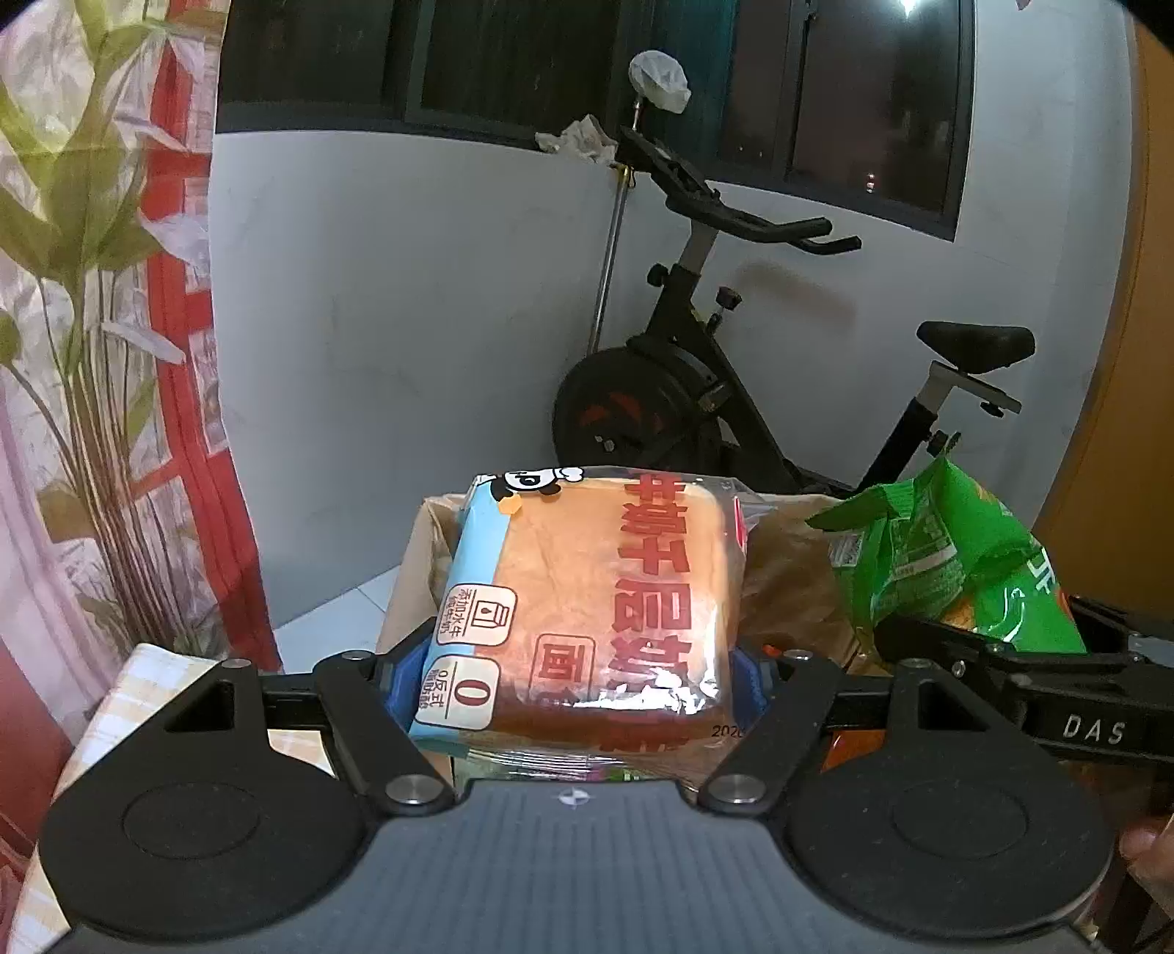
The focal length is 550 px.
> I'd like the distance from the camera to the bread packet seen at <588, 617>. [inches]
4.8 inches
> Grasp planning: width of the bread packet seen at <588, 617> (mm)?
69 millimetres
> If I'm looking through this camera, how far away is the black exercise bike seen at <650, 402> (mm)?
1226 millimetres
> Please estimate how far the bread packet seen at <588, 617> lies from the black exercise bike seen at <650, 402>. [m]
1.143 metres
